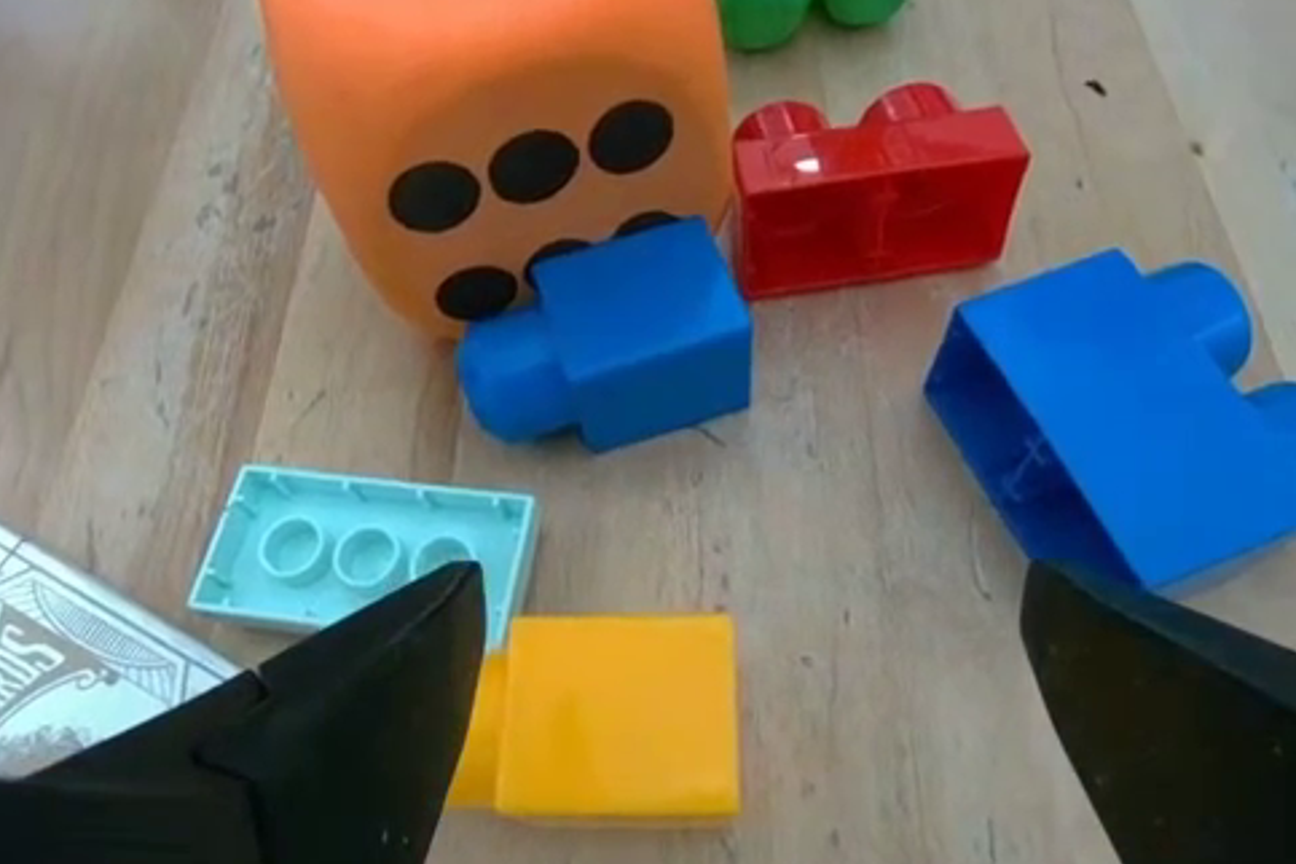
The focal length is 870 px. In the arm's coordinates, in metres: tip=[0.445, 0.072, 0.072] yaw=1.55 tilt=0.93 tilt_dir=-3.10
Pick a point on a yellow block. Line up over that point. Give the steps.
Yellow block: pixel (607, 715)
Where the gripper would land: (754, 725)
Error right in the image ≈ -0.023 m
Error up in the image ≈ -0.005 m
Image right, in the arm's axes = (cos(yaw), sin(yaw)) = (cos(1.55), sin(1.55)) = (0.021, 1.000)
Image up, in the arm's axes = (-sin(yaw), cos(yaw)) = (-1.000, 0.021)
Move = error right × image right + error up × image up = -0.023 × (0.021, 1.000) + (-0.005) × (-1.000, 0.021) = (0.005, -0.023) m
Target = tip + move = (0.445, 0.072) + (0.005, -0.023) = (0.450, 0.049) m
Length of the move = √(0.005² + (-0.023)²) = 0.024 m
Lined up before the move (within 0.02 m)? 0.024 ≥ 0.02, so no
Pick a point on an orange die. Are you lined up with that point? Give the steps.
Orange die: pixel (487, 119)
Where the gripper would land: (754, 725)
Error right in the image ≈ -0.041 m
Error up in the image ≈ 0.084 m
Image right, in the arm's axes = (cos(yaw), sin(yaw)) = (cos(1.55), sin(1.55)) = (0.021, 1.000)
Image up, in the arm's axes = (-sin(yaw), cos(yaw)) = (-1.000, 0.021)
Move = error right × image right + error up × image up = -0.041 × (0.021, 1.000) + 0.084 × (-1.000, 0.021) = (-0.085, -0.039) m
Target = tip + move = (0.445, 0.072) + (-0.085, -0.039) = (0.360, 0.033) m
Length of the move = √((-0.085)² + (-0.039)²) = 0.094 m
Lined up (within 0.02 m)? 0.094 ≥ 0.02, so no
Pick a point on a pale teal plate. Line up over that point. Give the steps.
Pale teal plate: pixel (366, 554)
Where the gripper would land: (754, 725)
Error right in the image ≈ -0.077 m
Error up in the image ≈ 0.032 m
Image right, in the arm's axes = (cos(yaw), sin(yaw)) = (cos(1.55), sin(1.55)) = (0.021, 1.000)
Image up, in the arm's axes = (-sin(yaw), cos(yaw)) = (-1.000, 0.021)
Move = error right × image right + error up × image up = -0.077 × (0.021, 1.000) + 0.032 × (-1.000, 0.021) = (-0.034, -0.076) m
Target = tip + move = (0.445, 0.072) + (-0.034, -0.076) = (0.411, -0.004) m
Length of the move = √((-0.034)² + (-0.076)²) = 0.083 m
Lined up before the move (within 0.02 m)? 0.083 ≥ 0.02, so no
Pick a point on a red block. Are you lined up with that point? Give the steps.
Red block: pixel (881, 197)
Where the gripper would land: (754, 725)
Error right in the image ≈ 0.034 m
Error up in the image ≈ 0.105 m
Image right, in the arm's axes = (cos(yaw), sin(yaw)) = (cos(1.55), sin(1.55)) = (0.021, 1.000)
Image up, in the arm's axes = (-sin(yaw), cos(yaw)) = (-1.000, 0.021)
Move = error right × image right + error up × image up = 0.034 × (0.021, 1.000) + 0.105 × (-1.000, 0.021) = (-0.104, 0.036) m
Target = tip + move = (0.445, 0.072) + (-0.104, 0.036) = (0.341, 0.108) m
Length of the move = √((-0.104)² + 0.036²) = 0.110 m
Lined up (within 0.02 m)? 0.110 ≥ 0.02, so no
